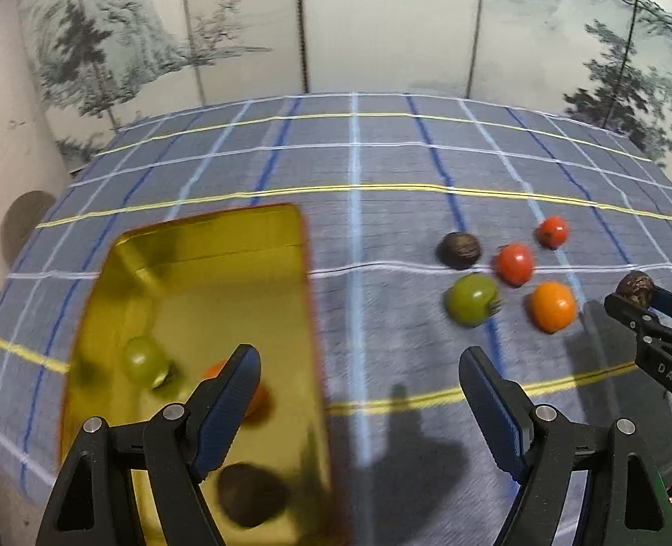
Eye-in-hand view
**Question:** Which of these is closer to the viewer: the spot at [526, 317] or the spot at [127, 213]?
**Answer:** The spot at [526, 317].

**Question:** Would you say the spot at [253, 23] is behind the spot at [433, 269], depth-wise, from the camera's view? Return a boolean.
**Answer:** True

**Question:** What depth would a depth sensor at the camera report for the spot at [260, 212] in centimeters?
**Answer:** Roughly 23.3 cm.

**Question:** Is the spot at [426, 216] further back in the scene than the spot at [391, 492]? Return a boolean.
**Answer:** True

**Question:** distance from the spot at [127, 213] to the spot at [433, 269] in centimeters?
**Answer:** Roughly 36.5 cm.

